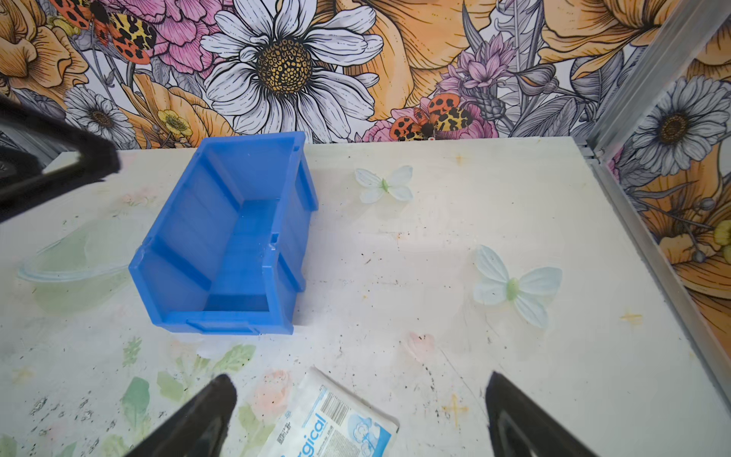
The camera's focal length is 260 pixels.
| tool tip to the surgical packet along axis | 0.09 meters |
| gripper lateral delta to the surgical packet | Left: 0.03 meters |
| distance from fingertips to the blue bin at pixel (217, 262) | 0.35 meters |
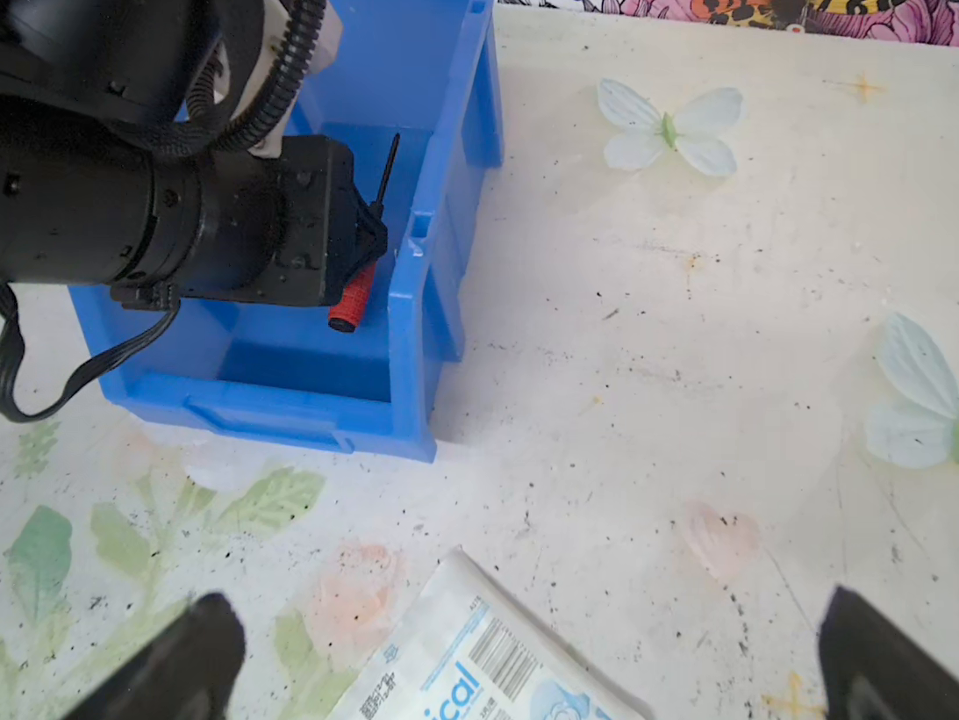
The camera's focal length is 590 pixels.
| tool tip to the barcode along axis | 0.10 meters |
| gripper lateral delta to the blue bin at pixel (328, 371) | Left: 0.11 meters |
